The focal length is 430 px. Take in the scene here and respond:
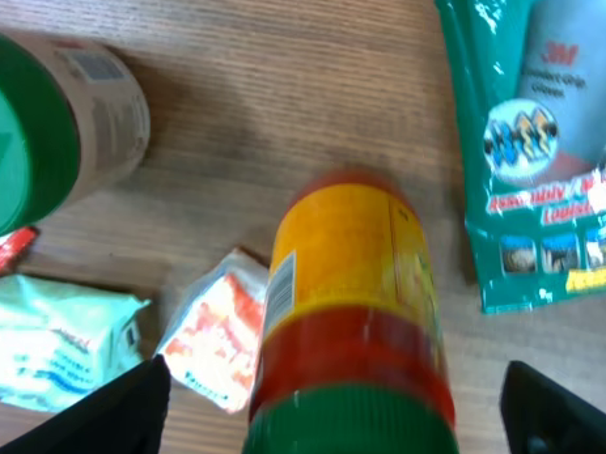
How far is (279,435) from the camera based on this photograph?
94mm

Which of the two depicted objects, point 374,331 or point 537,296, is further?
point 537,296

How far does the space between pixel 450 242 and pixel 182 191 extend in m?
0.14

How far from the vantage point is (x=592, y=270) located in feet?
0.59

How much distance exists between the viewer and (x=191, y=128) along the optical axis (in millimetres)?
203

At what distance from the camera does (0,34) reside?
137 mm

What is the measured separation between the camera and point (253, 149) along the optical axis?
204 mm

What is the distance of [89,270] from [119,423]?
0.18 metres

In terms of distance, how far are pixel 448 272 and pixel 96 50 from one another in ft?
0.62

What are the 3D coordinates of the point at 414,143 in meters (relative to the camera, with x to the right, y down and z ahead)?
(0.052, -0.039, 0.195)

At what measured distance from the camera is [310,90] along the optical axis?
0.19 m

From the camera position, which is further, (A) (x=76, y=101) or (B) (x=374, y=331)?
(A) (x=76, y=101)

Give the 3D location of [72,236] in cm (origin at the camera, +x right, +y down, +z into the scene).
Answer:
(-12.0, 0.5, 23.1)

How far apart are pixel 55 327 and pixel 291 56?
0.18m

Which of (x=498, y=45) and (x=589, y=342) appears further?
(x=589, y=342)

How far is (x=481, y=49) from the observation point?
0.16 m

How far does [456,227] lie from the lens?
20.7 centimetres

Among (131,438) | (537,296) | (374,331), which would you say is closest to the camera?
(131,438)

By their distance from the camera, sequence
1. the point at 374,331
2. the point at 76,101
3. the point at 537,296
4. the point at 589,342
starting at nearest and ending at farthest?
1. the point at 374,331
2. the point at 76,101
3. the point at 537,296
4. the point at 589,342

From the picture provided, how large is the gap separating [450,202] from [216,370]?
14.3 cm

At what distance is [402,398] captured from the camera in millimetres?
96

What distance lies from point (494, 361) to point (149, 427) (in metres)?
0.20

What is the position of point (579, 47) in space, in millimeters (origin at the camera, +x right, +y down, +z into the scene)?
(106, -69, 154)
